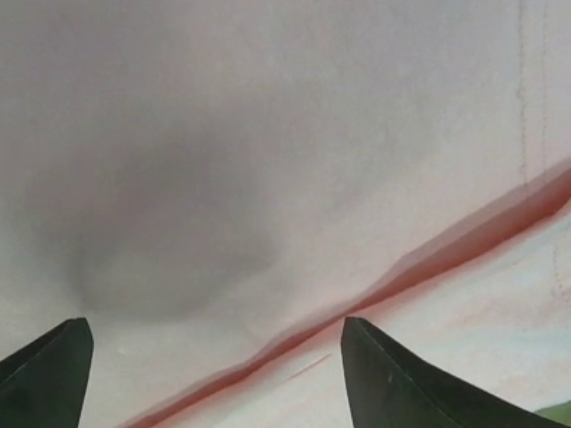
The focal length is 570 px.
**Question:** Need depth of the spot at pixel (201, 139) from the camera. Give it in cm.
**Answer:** 14.9

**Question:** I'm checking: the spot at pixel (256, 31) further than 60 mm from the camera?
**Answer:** Yes

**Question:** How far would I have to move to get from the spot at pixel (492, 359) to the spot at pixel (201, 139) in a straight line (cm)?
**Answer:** 15.6

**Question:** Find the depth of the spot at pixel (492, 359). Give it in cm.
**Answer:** 23.3

